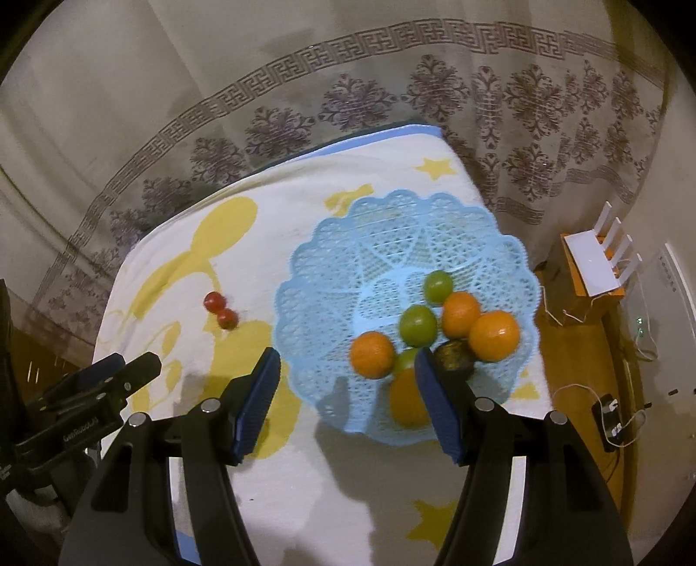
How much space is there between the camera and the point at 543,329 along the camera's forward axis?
758mm

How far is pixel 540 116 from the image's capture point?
29.5 cm

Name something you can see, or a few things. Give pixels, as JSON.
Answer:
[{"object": "charger", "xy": [611, 420]}, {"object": "light blue lace basket", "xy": [373, 243]}, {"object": "white router", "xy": [596, 265]}]

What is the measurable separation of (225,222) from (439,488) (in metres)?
0.48

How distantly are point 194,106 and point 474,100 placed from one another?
0.49 m

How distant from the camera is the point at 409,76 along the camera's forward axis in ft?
1.13

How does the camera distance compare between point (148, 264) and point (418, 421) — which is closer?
point (418, 421)

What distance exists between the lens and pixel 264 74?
1.078 feet

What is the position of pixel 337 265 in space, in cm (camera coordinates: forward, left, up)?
(26.5, 0.7, 1.9)

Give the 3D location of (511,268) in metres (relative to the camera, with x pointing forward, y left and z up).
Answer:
(0.190, -0.137, 0.014)

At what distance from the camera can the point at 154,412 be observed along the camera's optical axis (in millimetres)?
291

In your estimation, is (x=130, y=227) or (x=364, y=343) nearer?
(x=364, y=343)

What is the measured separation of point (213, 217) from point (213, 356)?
272 mm

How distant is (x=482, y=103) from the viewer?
295 millimetres

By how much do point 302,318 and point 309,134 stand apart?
15.35 inches

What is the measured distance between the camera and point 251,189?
0.45 m

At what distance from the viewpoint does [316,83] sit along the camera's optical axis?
36.0 cm
